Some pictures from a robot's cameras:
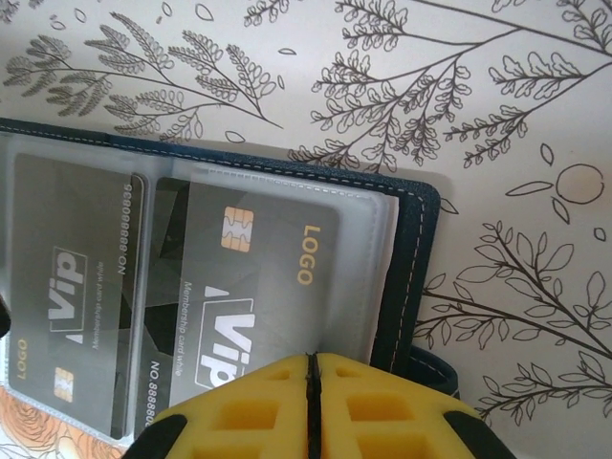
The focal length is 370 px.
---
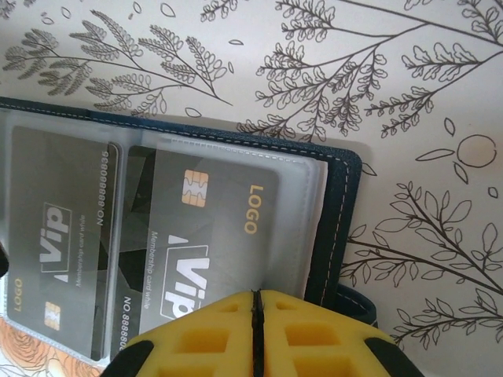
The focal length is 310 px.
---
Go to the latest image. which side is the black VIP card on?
left
